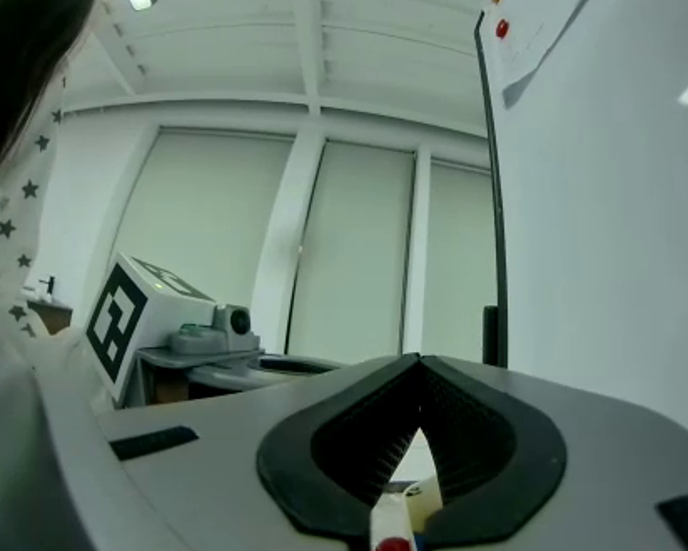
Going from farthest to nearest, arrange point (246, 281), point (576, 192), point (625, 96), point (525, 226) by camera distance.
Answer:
point (246, 281)
point (525, 226)
point (576, 192)
point (625, 96)

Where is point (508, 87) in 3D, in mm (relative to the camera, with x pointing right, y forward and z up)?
(188, 205, 226)

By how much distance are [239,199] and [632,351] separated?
6.812ft

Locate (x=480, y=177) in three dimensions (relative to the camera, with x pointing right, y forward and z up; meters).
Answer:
(0.999, 1.595, 0.723)

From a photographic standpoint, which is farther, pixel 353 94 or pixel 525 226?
pixel 353 94

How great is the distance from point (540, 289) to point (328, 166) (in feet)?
5.922

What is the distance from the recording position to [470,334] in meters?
1.613

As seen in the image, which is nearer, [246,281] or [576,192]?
[576,192]

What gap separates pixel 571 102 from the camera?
0.111 m

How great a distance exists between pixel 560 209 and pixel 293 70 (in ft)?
6.416

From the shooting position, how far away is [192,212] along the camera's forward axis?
1904mm

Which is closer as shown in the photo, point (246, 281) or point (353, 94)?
point (353, 94)

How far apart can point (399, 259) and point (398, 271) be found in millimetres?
80

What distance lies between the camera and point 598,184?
10.1 centimetres

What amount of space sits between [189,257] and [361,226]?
1323 mm

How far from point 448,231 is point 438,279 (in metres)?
0.353

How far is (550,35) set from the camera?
0.113 metres

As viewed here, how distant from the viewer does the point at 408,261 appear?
1.652 meters

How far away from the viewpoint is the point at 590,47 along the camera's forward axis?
0.248ft

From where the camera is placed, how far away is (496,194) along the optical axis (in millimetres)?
252

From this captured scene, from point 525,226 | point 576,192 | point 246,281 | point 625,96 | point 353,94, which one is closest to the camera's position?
point 625,96

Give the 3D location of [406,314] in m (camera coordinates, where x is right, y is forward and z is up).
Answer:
(0.399, 1.635, -0.265)

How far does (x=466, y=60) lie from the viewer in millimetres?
1023
